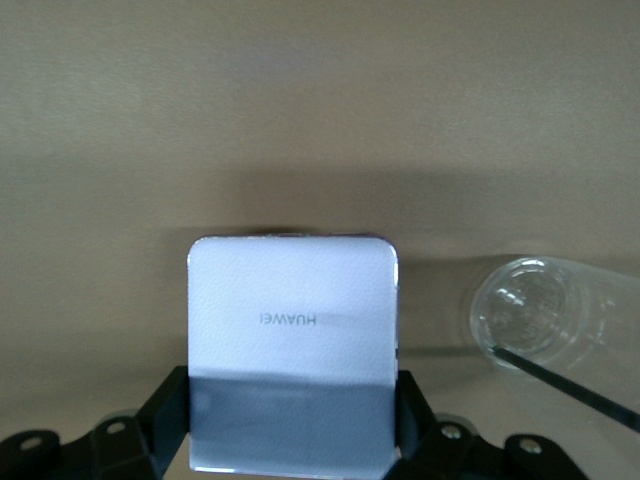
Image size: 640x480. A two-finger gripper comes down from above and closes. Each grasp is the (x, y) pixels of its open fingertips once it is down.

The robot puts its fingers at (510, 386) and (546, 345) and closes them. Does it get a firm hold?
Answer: Yes

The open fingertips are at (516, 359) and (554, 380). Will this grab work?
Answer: No

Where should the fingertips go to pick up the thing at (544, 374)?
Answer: [[521, 390], [551, 348]]

